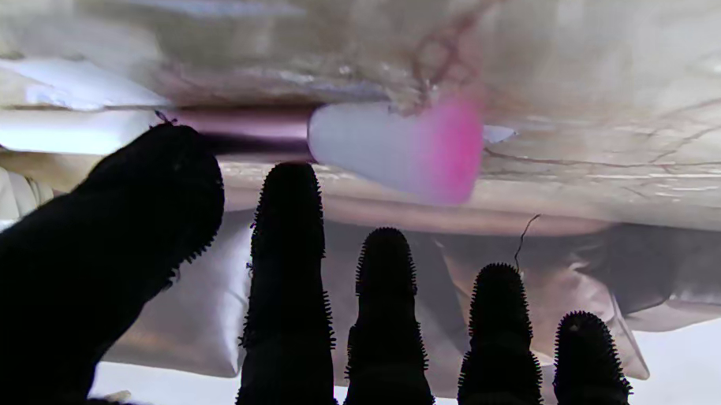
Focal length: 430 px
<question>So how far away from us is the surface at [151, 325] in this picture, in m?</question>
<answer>0.526m.</answer>
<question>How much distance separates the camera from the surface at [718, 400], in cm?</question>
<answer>43.8cm.</answer>
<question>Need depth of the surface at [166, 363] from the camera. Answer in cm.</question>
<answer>51.4cm.</answer>
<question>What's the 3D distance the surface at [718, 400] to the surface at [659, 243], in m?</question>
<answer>0.180m.</answer>
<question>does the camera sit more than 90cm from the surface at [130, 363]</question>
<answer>No.</answer>
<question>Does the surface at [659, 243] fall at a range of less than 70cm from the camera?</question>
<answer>Yes.</answer>
